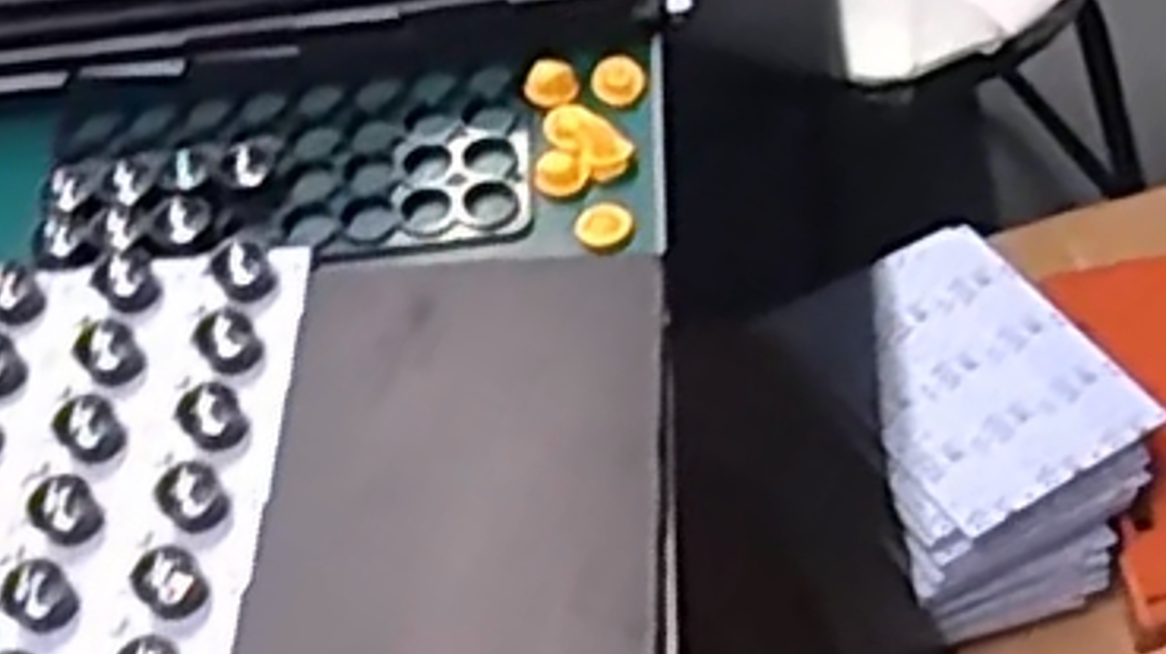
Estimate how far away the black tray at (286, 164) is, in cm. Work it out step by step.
Edge pixels: (43, 183), (532, 161)
Real size ≈ 19.8 cm
Size in the image = √((532 − 43)² + (183 − 161)²) = 489 px
Focal length ≈ 1780 px
Depth = focal length × real size / size in the image = 1780 × 19.8 / 489 = 72.1 cm
